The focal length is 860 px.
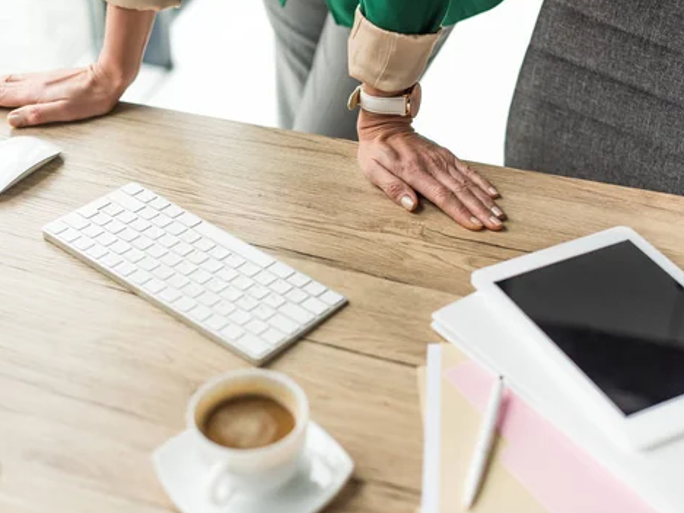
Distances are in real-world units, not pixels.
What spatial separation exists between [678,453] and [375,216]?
0.44 m

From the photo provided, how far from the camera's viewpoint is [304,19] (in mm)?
1597

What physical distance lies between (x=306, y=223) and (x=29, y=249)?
11.8 inches

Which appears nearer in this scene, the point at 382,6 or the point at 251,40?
the point at 382,6

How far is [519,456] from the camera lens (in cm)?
72

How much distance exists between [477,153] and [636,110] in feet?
3.12

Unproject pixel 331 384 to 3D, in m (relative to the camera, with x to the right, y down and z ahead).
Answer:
(-0.01, 0.12, 0.78)

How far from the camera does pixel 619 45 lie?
56.0 inches

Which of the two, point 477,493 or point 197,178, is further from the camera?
point 197,178

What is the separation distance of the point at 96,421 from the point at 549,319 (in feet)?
1.38

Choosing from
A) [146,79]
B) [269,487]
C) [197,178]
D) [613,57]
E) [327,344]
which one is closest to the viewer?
[269,487]

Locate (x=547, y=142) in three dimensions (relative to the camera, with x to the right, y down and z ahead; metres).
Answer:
(0.38, -0.21, 1.58)

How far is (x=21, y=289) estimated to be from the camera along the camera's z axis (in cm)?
87

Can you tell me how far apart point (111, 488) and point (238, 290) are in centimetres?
25

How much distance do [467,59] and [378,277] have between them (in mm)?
2032

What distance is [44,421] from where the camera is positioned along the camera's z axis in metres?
0.73

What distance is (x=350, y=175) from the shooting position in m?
1.07

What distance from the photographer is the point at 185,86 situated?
8.51ft

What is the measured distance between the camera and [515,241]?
969 millimetres

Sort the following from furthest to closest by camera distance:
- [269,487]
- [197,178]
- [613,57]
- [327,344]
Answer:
[613,57] → [197,178] → [327,344] → [269,487]

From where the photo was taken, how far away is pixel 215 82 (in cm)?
262

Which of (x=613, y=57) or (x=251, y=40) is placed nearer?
(x=613, y=57)

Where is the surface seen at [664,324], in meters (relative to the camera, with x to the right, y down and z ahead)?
(0.31, 0.06, 0.82)
